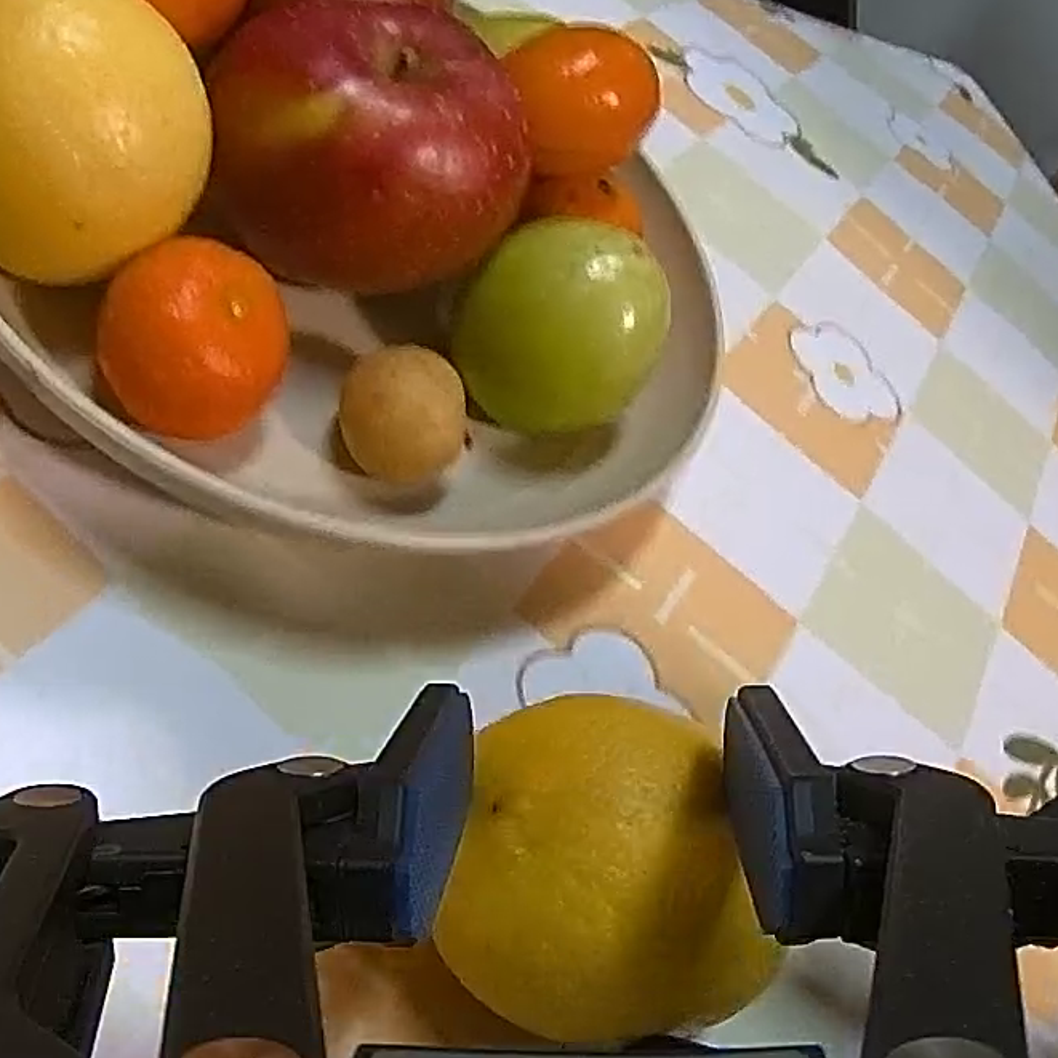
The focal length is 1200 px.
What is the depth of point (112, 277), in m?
0.204
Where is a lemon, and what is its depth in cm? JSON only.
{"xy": [60, 106], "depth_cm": 18.6}
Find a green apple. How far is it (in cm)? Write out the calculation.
Location: (557, 338)
Opposite edges: (488, 415), (634, 236)
Span in the image = sqrt((634 - 488)^2 + (415 - 236)^2) = 231 px
Actual span: about 4.9 cm
Distance = focal length * actual span / span in the image = 1200 * 4.9 / 231 = 25.5 cm
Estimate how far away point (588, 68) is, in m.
0.261
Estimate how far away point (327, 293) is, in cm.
26.1
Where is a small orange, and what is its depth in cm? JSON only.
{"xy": [194, 316], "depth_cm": 20.2}
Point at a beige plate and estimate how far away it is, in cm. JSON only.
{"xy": [514, 488], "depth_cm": 25.2}
